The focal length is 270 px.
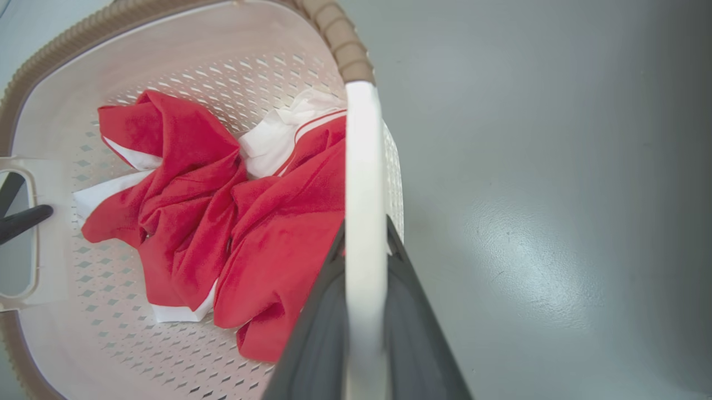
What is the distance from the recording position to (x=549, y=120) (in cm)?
22.5

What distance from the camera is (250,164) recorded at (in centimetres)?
23.2

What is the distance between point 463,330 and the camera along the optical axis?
225mm

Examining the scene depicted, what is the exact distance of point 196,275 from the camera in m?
0.203

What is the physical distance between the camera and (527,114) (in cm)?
22.9

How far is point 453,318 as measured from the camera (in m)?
0.226

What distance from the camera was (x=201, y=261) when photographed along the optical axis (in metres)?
0.204
